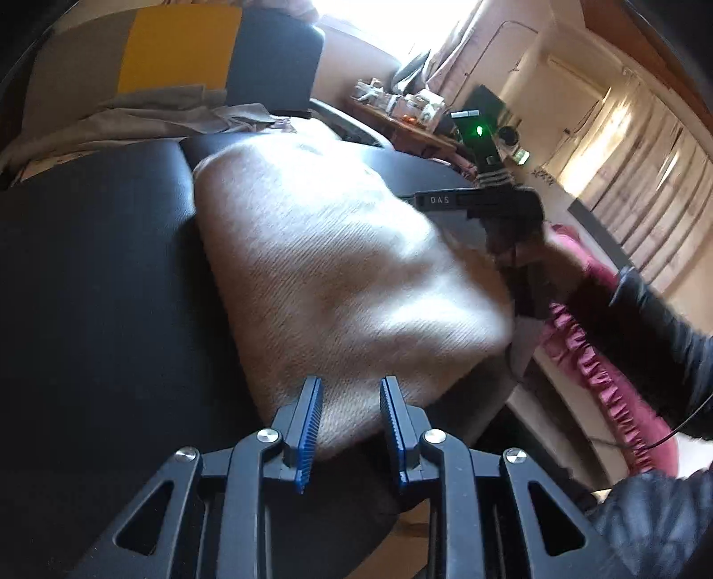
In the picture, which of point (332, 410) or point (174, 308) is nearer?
point (332, 410)

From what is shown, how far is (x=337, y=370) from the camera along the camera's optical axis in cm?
12.7

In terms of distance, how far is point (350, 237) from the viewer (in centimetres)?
15.0

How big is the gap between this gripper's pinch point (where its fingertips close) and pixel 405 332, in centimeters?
3.8

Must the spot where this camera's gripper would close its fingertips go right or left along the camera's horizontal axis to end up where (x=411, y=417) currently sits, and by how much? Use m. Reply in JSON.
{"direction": "right", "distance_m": 0.022}

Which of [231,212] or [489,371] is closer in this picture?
[231,212]

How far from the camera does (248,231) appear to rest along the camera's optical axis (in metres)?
0.147

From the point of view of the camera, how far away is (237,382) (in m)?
0.154

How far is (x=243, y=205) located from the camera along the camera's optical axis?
155mm

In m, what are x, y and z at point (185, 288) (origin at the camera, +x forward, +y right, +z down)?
(0.177, -0.122, -0.015)

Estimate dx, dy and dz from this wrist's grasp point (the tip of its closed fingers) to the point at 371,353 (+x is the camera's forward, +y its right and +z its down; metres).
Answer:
(0.002, 0.011, -0.013)

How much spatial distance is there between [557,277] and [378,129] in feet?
4.324

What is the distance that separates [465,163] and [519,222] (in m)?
1.723

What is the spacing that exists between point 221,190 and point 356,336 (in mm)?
135

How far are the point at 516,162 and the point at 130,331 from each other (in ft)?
10.196

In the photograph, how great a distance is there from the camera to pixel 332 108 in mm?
888

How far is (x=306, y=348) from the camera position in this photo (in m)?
0.129

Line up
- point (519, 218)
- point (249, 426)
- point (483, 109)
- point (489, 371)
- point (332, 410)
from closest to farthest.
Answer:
point (332, 410), point (249, 426), point (519, 218), point (489, 371), point (483, 109)

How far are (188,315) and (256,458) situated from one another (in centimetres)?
13.6

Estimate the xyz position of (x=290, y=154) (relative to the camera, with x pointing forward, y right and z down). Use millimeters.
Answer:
(184, -45, -120)

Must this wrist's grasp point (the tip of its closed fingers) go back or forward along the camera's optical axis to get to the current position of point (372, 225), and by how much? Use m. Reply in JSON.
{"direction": "forward", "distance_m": 0.032}

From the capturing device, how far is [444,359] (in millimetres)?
142

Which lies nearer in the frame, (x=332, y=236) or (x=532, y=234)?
(x=332, y=236)

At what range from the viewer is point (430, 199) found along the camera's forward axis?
9.16 inches

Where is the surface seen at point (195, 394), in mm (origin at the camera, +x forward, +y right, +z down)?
(138, -91, 50)

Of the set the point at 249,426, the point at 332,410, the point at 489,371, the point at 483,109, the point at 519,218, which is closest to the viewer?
the point at 332,410

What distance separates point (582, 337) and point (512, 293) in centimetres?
99.5
